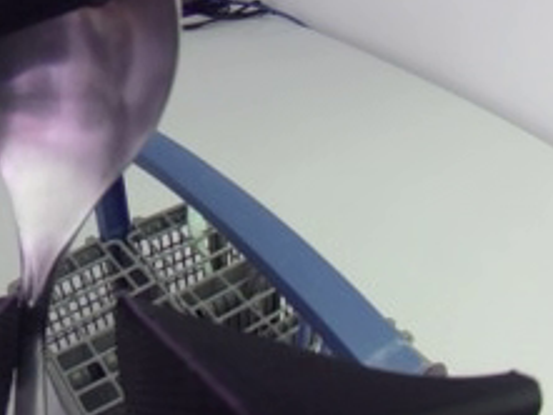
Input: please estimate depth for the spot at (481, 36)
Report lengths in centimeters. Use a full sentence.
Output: The spot at (481, 36) appears at a camera distance of 66.9 cm.
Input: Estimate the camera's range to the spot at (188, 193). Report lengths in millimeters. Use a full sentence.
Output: In this image, the depth of the spot at (188, 193) is roughly 205 mm.
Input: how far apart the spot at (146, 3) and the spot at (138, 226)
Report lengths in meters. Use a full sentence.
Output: The segment joining the spot at (146, 3) and the spot at (138, 226) has a length of 0.266 m.
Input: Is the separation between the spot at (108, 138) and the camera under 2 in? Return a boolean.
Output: false
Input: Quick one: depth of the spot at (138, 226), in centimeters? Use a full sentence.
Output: The range from the camera to the spot at (138, 226) is 33.6 cm.
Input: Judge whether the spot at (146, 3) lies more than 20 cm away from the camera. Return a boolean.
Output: false
